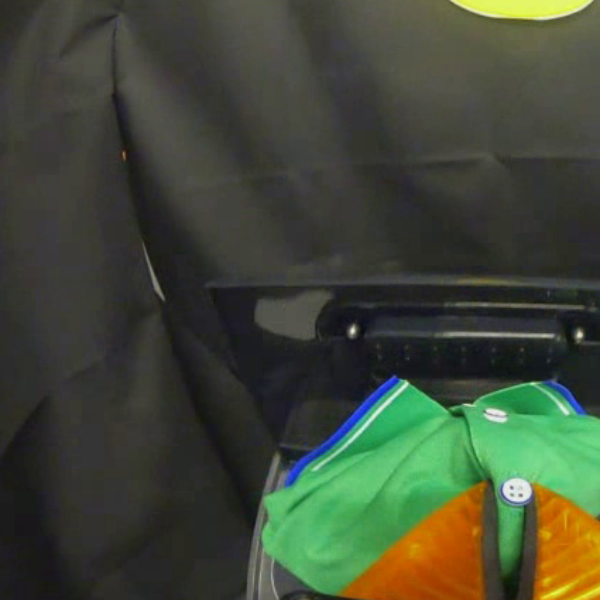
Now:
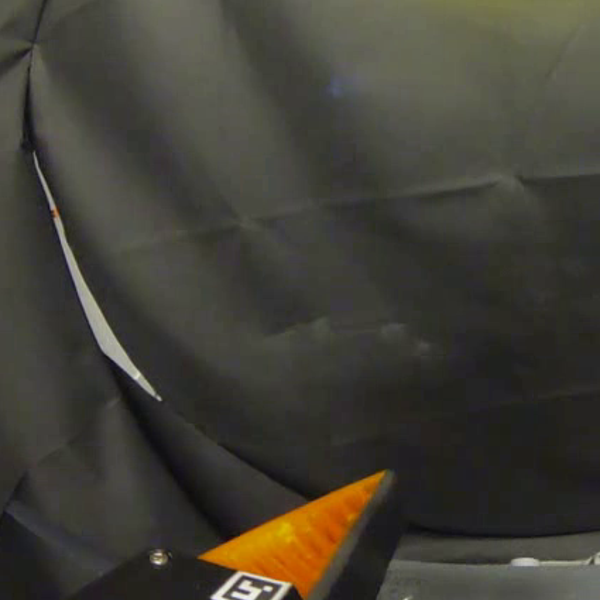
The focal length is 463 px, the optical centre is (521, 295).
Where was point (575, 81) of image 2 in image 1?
[543, 90]
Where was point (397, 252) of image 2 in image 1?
[403, 204]
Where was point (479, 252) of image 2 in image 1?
[463, 208]
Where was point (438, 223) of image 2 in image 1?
[436, 185]
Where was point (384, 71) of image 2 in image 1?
[410, 72]
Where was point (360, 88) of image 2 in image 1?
[392, 83]
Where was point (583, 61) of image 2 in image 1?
[550, 76]
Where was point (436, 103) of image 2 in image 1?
[445, 99]
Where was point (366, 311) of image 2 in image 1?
[373, 249]
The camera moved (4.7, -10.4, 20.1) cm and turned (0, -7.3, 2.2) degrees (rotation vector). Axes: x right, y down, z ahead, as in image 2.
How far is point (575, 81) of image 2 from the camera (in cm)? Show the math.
Same point in image 1: (543, 90)
Lens distortion: too large to triangulate
Depth ~ 47.5 cm
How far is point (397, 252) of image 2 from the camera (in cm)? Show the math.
Same point in image 1: (403, 204)
Lens distortion: too large to triangulate
Depth ~ 55.3 cm
